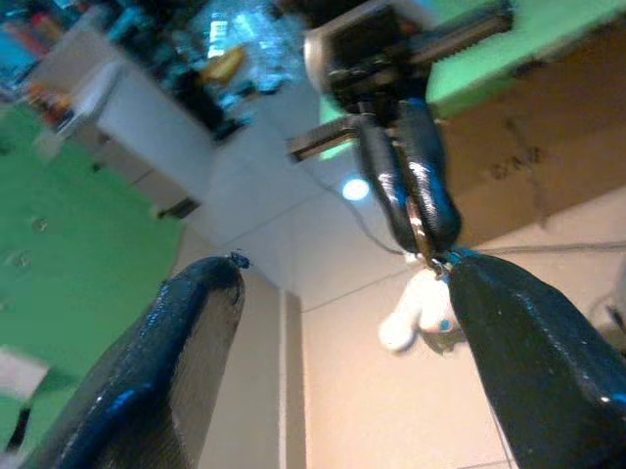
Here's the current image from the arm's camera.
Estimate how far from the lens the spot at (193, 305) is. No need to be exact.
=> I'd estimate 7 cm.
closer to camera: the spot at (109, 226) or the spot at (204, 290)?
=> The closer one is the spot at (204, 290).
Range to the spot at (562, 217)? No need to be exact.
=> 101 cm or so.
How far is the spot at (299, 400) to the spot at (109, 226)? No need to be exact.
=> Roughly 68 cm.
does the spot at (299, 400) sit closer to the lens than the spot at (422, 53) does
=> No.
